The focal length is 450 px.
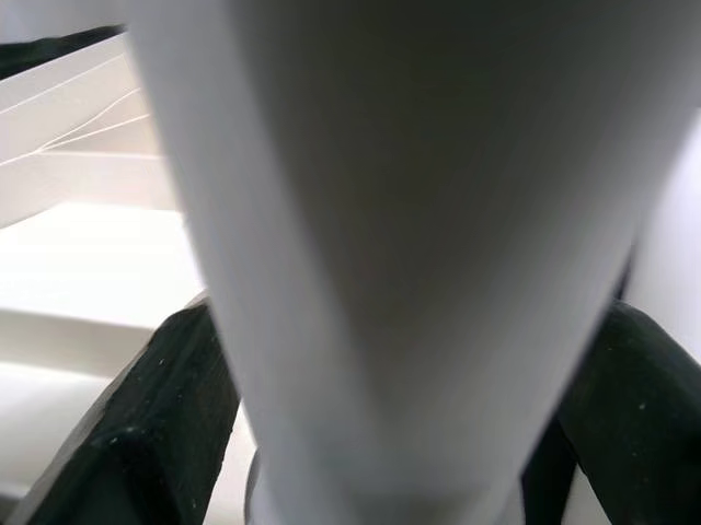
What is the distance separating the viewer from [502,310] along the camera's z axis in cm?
6.4

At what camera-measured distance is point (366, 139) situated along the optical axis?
56mm

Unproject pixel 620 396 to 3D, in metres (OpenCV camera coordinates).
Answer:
(0.041, 0.021, 0.067)

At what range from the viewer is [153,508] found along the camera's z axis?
0.198 feet

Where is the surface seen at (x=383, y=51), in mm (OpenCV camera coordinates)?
(4, -25, 54)

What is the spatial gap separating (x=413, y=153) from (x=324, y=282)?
0.022 m

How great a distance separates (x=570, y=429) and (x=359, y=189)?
0.185 ft

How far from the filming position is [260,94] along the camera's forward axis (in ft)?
0.226

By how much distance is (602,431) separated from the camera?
0.230ft

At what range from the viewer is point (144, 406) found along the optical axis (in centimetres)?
5.8

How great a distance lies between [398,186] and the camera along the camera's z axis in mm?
56

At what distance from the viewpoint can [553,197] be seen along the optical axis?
66 millimetres

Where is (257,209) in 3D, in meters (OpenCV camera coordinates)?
(-0.015, -0.008, 0.074)

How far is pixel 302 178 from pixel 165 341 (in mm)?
32

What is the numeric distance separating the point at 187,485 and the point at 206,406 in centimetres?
1.1

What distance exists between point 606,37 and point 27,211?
0.890 ft

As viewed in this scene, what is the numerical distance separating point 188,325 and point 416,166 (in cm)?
4.2

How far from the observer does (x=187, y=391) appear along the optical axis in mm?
63
